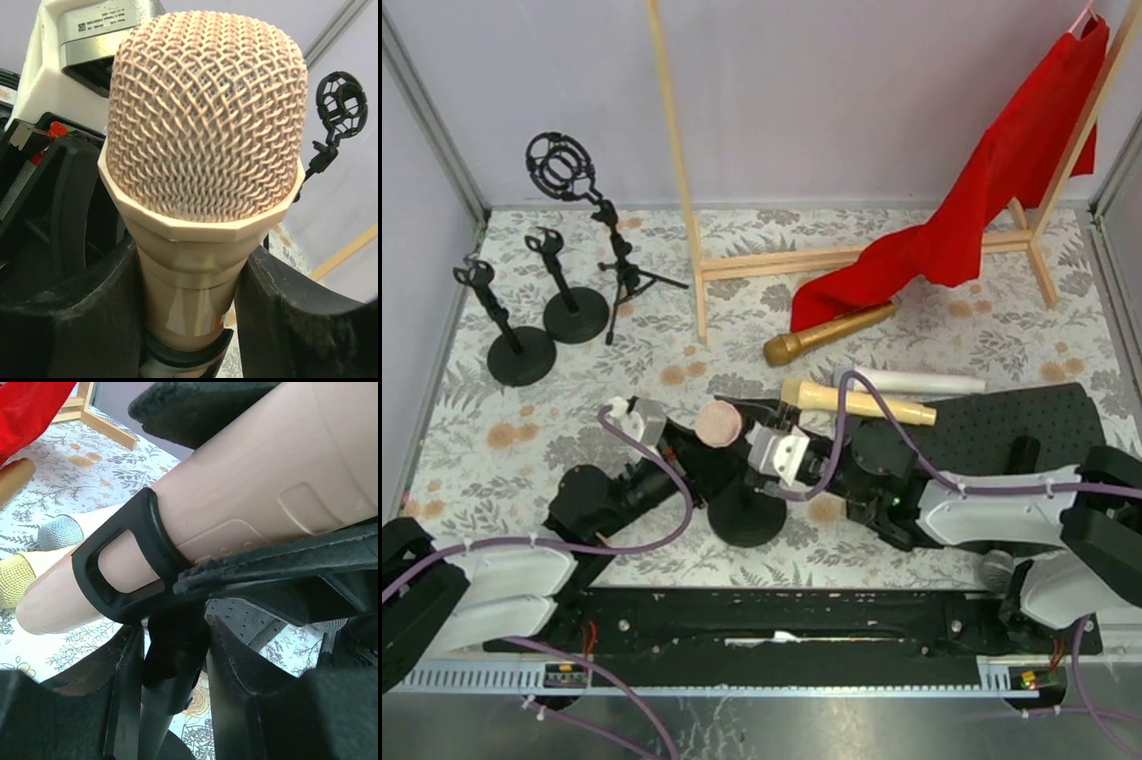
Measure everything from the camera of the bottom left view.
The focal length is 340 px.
Q: What is the depth value of the spot at (126, 604) in m?
A: 0.10 m.
Q: In this picture, how far from the camera is the spot at (197, 550) in m?
A: 0.09 m.
Q: I'm trying to tell which is farther from the camera, the spot at (224, 477) or the spot at (82, 526).
A: The spot at (82, 526).
Q: Report the depth value at the spot at (129, 488). (in m)
A: 0.56 m.
